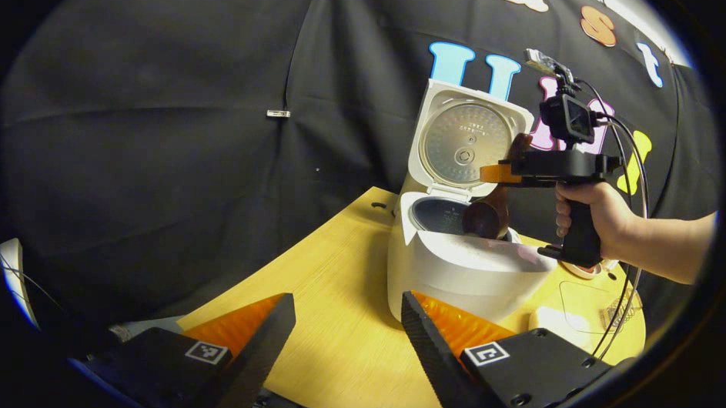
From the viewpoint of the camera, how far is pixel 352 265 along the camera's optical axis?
1.583 ft

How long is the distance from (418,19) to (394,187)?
28.62 inches

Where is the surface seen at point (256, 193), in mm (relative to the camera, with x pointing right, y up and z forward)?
(-411, 41, 889)

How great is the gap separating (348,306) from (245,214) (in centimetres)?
67.3

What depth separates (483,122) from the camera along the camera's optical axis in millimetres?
425

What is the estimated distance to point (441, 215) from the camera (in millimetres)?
501

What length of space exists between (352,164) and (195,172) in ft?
1.83

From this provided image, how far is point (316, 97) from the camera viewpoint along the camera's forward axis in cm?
83.2

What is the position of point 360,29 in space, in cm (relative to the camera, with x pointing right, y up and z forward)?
(0.4, 71.2, 67.9)

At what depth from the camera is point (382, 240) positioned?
1.936ft

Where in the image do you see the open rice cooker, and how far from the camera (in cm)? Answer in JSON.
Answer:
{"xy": [468, 265], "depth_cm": 26.4}

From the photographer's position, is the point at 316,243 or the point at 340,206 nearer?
the point at 316,243

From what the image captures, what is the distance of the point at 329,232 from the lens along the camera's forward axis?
1.902 ft

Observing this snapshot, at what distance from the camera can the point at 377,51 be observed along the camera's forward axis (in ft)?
2.33

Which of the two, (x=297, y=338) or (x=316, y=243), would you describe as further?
(x=316, y=243)

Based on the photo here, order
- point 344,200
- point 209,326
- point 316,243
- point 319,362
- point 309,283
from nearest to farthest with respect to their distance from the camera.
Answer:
point 209,326
point 319,362
point 309,283
point 316,243
point 344,200

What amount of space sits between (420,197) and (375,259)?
176 millimetres

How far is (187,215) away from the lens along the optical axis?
24.76 inches
